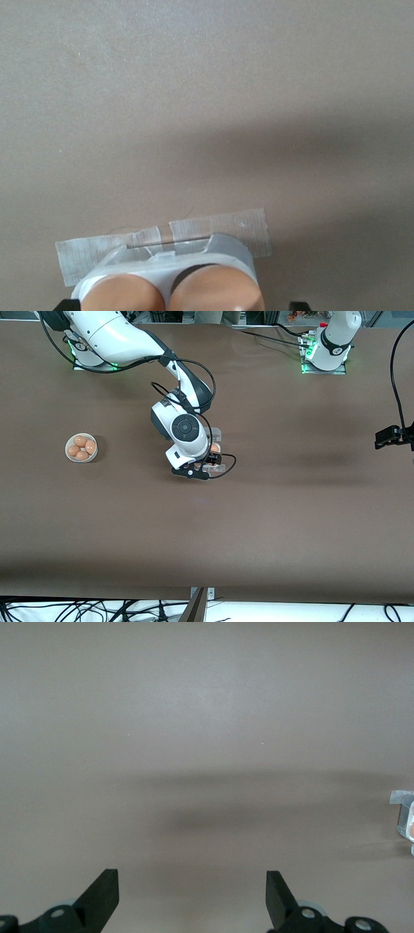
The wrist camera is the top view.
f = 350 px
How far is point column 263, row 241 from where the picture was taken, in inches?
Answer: approx. 8.2 in
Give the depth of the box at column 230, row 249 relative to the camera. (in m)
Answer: approx. 0.196 m
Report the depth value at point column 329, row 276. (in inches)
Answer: approx. 8.2 in
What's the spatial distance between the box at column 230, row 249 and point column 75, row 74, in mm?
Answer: approx. 131 mm
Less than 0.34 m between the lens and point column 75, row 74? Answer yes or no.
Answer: yes
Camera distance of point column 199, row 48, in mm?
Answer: approx. 194 mm
